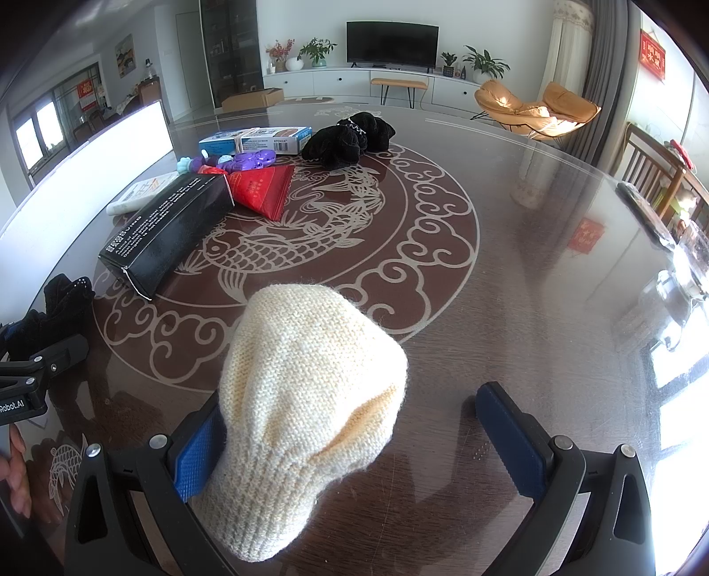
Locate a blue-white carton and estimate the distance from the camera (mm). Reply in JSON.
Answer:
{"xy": [257, 139], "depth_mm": 244}

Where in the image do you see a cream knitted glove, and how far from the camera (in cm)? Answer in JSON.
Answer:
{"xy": [306, 407], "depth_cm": 7.8}

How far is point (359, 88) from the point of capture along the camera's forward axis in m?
2.10

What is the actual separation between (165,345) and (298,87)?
3196 millimetres

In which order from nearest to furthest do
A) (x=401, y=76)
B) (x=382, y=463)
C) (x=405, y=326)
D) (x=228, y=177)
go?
(x=382, y=463) → (x=405, y=326) → (x=228, y=177) → (x=401, y=76)

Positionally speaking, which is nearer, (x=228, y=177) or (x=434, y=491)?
(x=434, y=491)

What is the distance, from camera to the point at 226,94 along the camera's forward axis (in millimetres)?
2357

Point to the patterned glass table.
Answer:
[509,265]

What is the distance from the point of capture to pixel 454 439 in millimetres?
101

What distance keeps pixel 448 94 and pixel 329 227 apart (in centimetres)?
275.4

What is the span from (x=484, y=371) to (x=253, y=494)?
11.1 centimetres

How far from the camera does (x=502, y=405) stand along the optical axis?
8.5 cm

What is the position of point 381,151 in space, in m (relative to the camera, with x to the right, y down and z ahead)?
(0.024, -0.163, 0.259)

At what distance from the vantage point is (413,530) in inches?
3.08

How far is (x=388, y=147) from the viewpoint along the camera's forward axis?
26.7 cm

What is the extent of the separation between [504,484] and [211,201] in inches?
9.59

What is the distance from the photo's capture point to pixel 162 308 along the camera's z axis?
0.461ft

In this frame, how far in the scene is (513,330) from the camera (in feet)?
0.43

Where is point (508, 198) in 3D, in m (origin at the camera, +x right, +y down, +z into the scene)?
(0.140, -0.098, 0.214)

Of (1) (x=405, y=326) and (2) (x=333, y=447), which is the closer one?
(2) (x=333, y=447)
